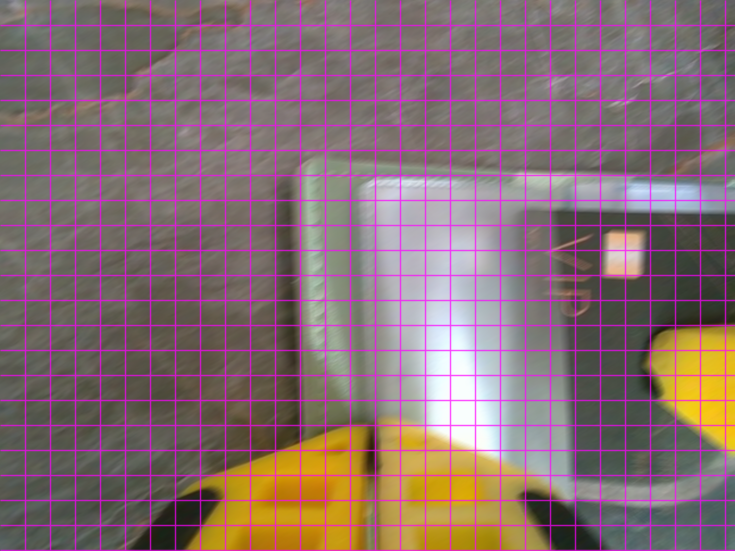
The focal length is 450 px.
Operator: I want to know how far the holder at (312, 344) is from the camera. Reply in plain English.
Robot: From the viewpoint of this photo, the holder at (312, 344) is 0.092 m away.
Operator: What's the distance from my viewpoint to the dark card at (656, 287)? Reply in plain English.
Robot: The scene depth at the dark card at (656, 287) is 0.108 m.
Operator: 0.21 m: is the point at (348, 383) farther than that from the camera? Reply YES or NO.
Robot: NO
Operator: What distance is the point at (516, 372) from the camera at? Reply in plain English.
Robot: As far as I can tell, the point at (516, 372) is 0.108 m from the camera.
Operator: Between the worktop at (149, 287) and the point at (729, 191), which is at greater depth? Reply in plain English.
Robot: Between the worktop at (149, 287) and the point at (729, 191), the more distant from the lens is the point at (729, 191).
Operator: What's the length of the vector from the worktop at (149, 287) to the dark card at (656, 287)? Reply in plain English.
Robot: The distance separating the worktop at (149, 287) and the dark card at (656, 287) is roughly 0.113 m.
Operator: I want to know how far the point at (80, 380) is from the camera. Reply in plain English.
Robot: Measured from the camera, the point at (80, 380) is 0.079 m away.
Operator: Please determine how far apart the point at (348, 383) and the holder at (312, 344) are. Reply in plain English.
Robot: Taking depth into account, the point at (348, 383) and the holder at (312, 344) are 0.012 m apart.
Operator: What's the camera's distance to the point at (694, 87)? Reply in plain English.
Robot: The range from the camera to the point at (694, 87) is 0.147 m.
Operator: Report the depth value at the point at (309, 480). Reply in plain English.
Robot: From the viewpoint of this photo, the point at (309, 480) is 0.071 m away.
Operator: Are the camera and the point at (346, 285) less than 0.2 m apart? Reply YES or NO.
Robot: YES
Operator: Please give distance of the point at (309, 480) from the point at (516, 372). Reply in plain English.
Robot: The actual distance between the point at (309, 480) and the point at (516, 372) is close to 0.059 m.
